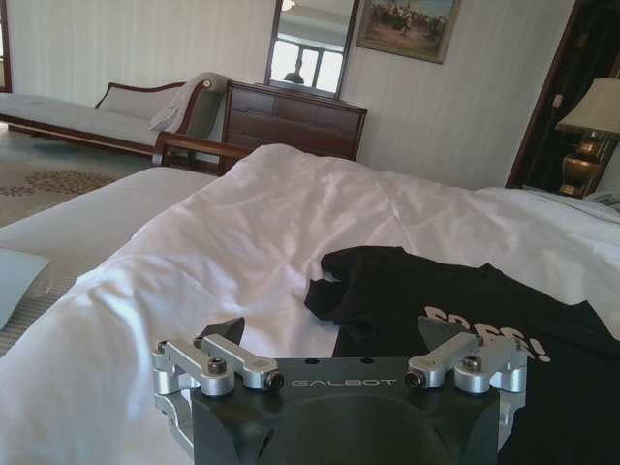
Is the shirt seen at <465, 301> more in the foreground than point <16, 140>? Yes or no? yes
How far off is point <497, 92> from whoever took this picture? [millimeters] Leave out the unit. 3429
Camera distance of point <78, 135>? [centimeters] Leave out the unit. 297.2
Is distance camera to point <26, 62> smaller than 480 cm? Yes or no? yes
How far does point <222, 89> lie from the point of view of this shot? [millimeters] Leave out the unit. 3006
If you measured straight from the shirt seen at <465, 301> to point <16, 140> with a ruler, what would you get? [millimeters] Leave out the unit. 4028
